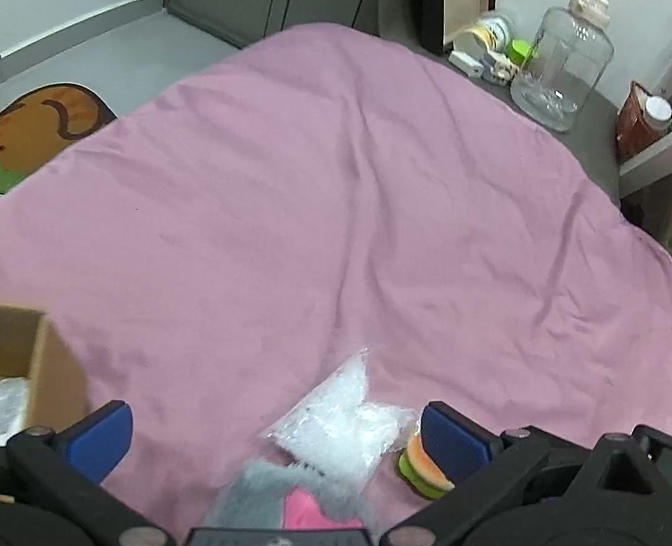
- distance from camera to the point at (x=511, y=242): 38 centimeters
- depth reading for the point at (x=356, y=373): 25 centimeters
- 3D dist the point at (x=356, y=373) to the point at (x=212, y=25): 134 centimeters
